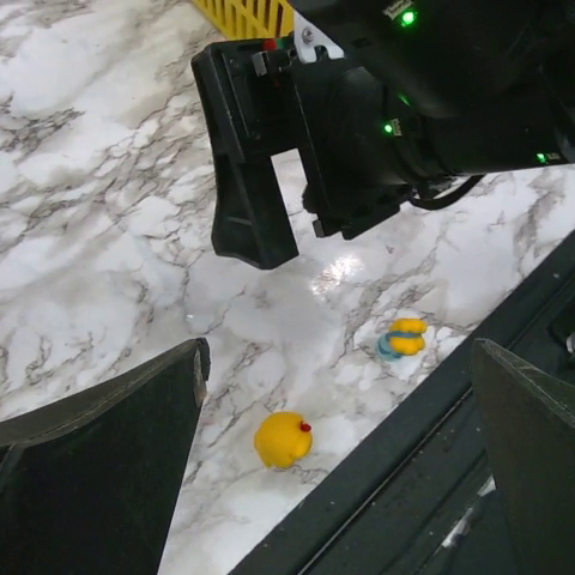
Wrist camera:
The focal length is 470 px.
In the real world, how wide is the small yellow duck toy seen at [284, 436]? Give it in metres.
Edge to edge, the small yellow duck toy seen at [284, 436] spans 0.041 meters.
